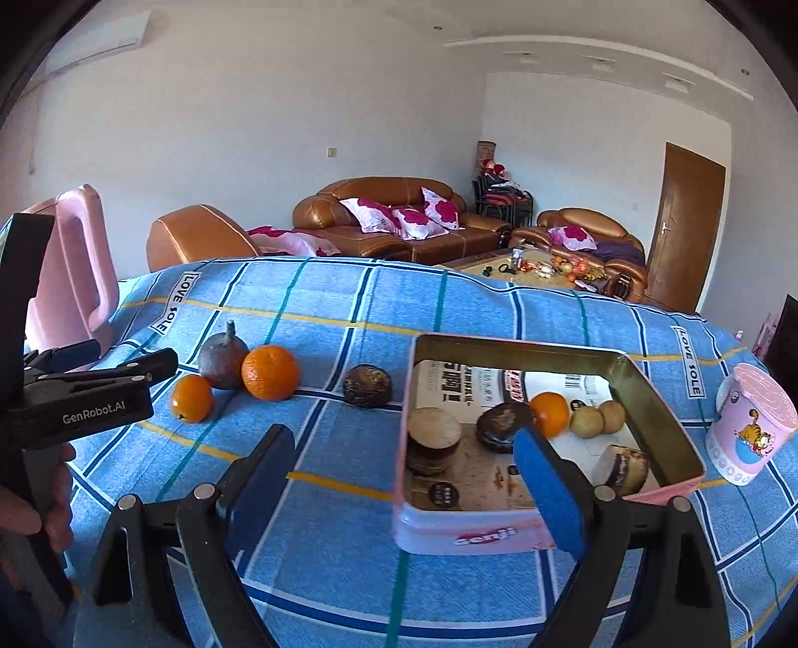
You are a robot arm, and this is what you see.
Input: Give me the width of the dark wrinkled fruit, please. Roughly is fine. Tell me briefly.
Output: 4 centimetres, roughly.
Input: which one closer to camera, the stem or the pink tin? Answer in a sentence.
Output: The pink tin is nearer.
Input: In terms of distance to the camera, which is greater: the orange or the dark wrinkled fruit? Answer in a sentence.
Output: I think the dark wrinkled fruit.
